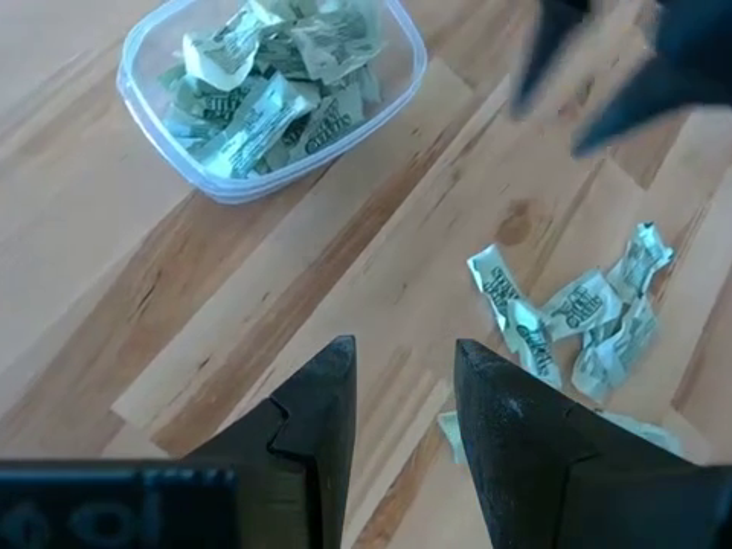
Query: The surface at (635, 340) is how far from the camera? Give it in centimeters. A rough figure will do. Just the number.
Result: 31
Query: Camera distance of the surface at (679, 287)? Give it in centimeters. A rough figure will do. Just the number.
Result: 34
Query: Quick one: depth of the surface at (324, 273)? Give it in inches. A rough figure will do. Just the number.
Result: 10
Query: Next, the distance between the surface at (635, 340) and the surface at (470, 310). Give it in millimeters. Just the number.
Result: 115
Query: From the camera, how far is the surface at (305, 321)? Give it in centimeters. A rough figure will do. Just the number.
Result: 26
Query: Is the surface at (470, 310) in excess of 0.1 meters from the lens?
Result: Yep.
